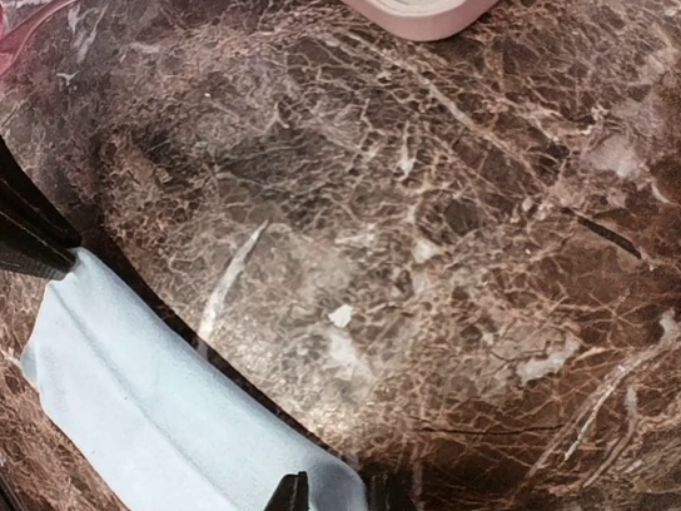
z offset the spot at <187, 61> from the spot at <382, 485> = 3.8cm
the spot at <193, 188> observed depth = 11.8cm
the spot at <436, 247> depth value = 9.5cm
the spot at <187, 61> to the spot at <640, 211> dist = 13.6cm
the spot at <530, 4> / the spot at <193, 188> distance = 10.6cm
